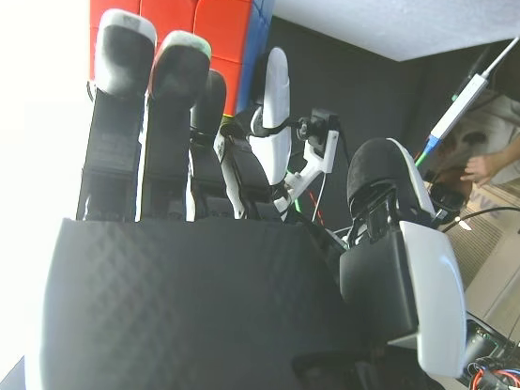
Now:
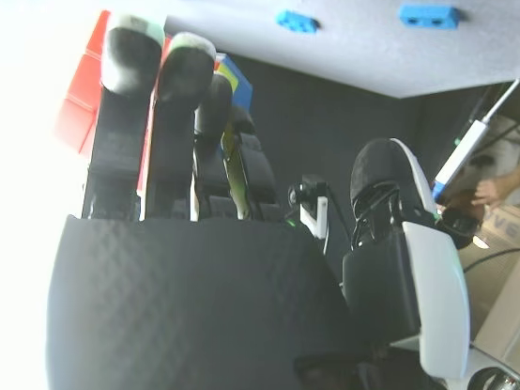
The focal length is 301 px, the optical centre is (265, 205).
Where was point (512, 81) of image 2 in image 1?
[512, 38]
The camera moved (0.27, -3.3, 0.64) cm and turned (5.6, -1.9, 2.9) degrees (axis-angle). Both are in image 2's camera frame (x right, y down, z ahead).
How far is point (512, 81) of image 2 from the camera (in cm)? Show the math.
In image 1: (512, 38)
Lens distortion: too large to triangulate
Estimated depth ≈ 33.9 cm
